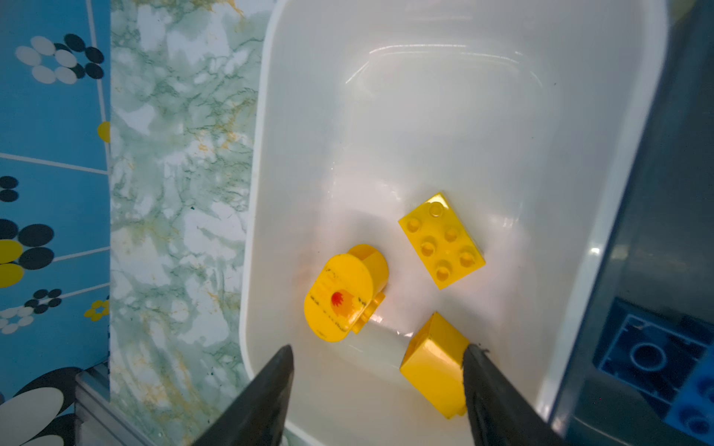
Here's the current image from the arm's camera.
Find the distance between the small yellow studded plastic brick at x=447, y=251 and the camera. 15.1 cm
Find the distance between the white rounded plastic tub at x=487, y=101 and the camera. 15.1 cm
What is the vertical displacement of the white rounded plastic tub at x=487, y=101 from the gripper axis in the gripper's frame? Up 7.8 cm
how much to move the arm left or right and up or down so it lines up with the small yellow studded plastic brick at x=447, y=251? Right 4.5 cm and up 0.2 cm
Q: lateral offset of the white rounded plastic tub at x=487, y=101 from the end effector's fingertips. Right 6.9 cm
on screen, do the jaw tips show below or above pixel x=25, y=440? Above
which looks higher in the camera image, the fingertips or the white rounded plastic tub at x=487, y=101 The white rounded plastic tub at x=487, y=101
